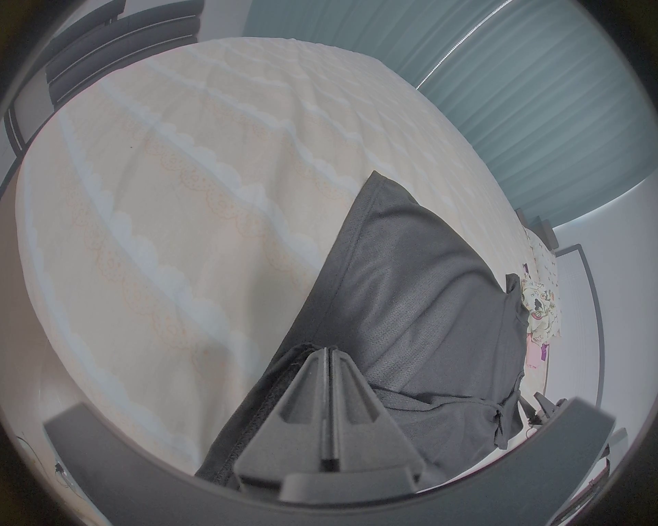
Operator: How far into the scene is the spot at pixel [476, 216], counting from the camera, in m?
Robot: Looks like 0.305 metres.
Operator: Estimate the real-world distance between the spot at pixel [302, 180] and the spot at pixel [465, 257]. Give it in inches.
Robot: Roughly 8.5 inches in a straight line.
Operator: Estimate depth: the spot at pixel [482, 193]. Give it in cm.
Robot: It's roughly 41.0 centimetres from the lens.
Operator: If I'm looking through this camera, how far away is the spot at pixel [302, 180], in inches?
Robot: Maybe 5.4 inches.
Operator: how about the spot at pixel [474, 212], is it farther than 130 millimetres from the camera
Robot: yep
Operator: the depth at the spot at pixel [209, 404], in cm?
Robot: Maybe 7.0 centimetres.
